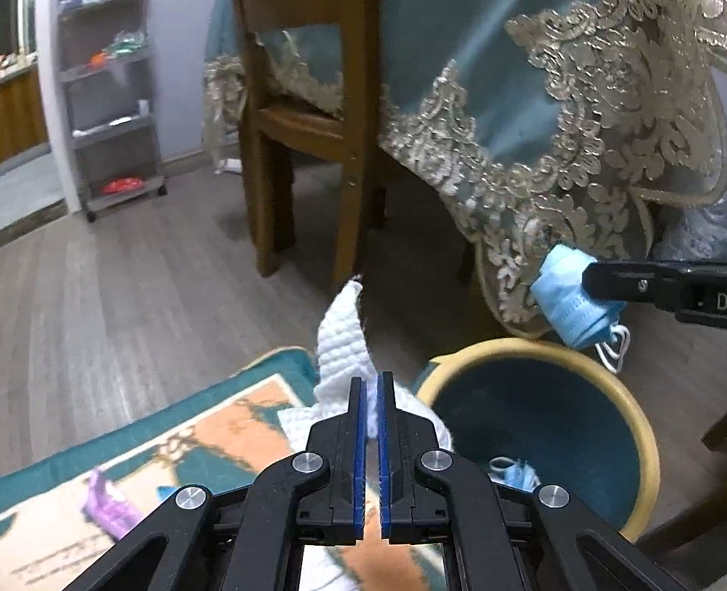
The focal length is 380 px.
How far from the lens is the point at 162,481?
0.278 metres

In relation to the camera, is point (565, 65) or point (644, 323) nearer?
point (565, 65)

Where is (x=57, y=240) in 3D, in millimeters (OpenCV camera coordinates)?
(-1116, -197, 1028)

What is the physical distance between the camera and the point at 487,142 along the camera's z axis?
12.97 inches

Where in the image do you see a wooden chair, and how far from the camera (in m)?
(313, 94), 0.524 m

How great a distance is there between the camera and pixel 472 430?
461mm

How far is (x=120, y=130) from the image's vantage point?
1.034 m

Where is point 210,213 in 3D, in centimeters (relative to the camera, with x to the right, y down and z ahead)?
(-50.5, -26.8, 114.7)

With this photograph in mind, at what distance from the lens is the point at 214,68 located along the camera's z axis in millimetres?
664

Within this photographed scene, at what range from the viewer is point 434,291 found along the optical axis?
2.875 feet

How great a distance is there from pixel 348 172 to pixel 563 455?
484 mm

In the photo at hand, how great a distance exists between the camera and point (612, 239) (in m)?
0.286

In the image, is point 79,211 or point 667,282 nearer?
point 667,282

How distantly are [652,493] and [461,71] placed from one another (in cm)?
44.3

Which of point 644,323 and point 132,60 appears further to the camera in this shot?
point 132,60

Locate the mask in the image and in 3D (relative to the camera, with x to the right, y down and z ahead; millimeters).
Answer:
(571, 301), at (109, 3, 176)

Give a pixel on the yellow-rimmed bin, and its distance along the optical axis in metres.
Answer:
(642, 430), 0.288 metres

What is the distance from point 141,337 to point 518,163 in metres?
0.783

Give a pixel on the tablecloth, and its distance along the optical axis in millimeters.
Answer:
(606, 123), 223 millimeters

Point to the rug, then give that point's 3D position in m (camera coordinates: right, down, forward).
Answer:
(226,430), at (-0.131, 0.128, 0.326)

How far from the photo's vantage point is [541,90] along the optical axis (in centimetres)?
25.8

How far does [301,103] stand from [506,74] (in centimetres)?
42.7

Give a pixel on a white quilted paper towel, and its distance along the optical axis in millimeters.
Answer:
(344,337), 137 millimeters
